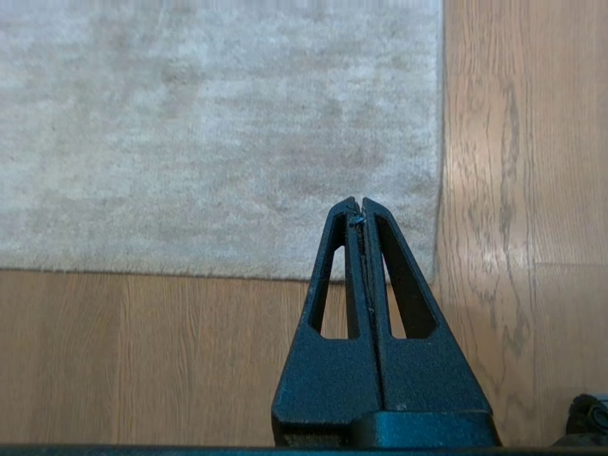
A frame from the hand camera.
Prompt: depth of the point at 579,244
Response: Around 60.3 cm.

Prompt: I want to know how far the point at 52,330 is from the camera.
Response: The camera is 68.5 cm from the point at 52,330.

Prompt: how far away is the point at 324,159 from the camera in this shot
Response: Around 65.6 cm.

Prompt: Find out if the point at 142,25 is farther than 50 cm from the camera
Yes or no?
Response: Yes

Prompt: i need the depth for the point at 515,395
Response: About 58.7 cm from the camera.

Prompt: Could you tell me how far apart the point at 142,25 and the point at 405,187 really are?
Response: Around 53.1 cm.

